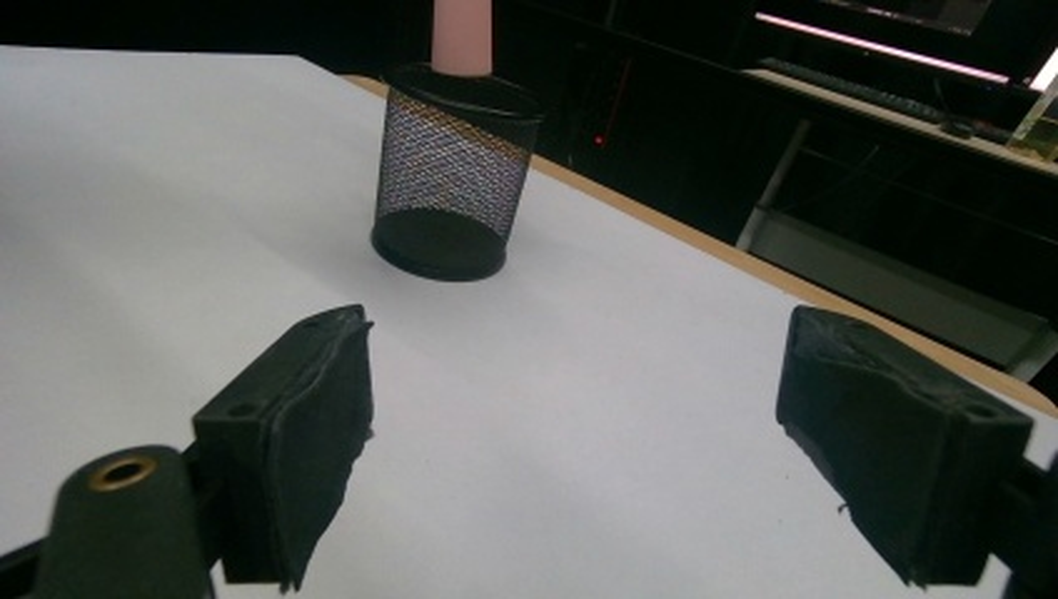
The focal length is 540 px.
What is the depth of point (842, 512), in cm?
22.7
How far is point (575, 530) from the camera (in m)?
0.190
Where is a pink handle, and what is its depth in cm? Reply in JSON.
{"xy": [462, 31], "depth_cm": 23.7}
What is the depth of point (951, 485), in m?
0.064
